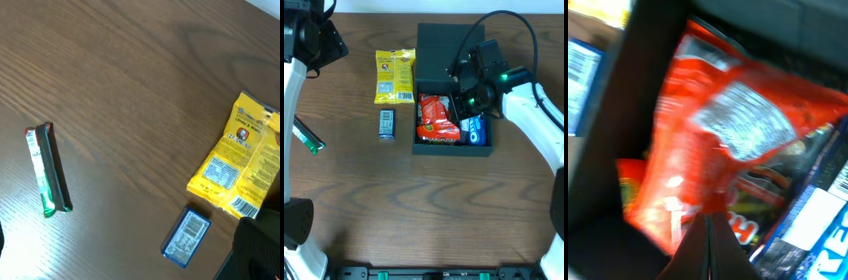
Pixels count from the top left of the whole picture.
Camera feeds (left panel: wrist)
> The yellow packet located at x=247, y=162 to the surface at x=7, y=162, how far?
Close to 35.7 centimeters.
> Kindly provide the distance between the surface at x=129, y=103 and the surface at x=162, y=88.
I'd say 5.8 centimeters.
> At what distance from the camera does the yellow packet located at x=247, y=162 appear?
Around 37.5 centimeters.
